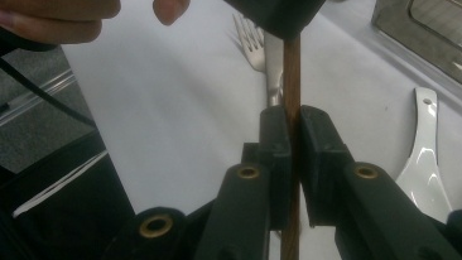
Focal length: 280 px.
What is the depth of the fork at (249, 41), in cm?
26.8
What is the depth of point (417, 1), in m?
0.207
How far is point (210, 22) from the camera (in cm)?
29.3
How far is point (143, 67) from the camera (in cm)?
27.2
